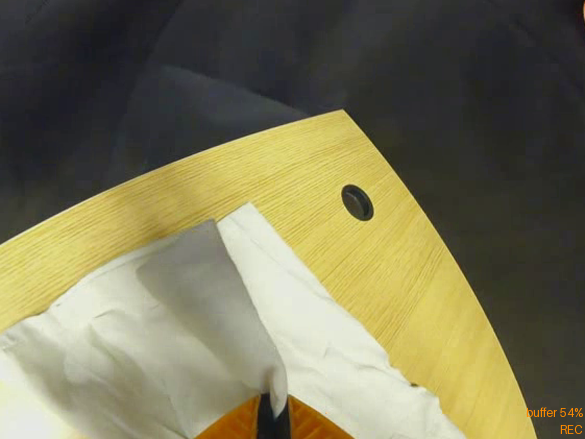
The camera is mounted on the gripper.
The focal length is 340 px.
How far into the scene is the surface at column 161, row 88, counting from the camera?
488 mm

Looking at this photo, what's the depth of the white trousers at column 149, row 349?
209 mm

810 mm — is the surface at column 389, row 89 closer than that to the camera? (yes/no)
Yes

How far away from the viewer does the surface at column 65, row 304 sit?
201 mm

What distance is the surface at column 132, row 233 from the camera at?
272 mm

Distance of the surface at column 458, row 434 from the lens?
361 mm

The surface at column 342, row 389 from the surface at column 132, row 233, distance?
277 mm

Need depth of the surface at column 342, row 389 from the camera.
307 mm

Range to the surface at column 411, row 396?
343 mm

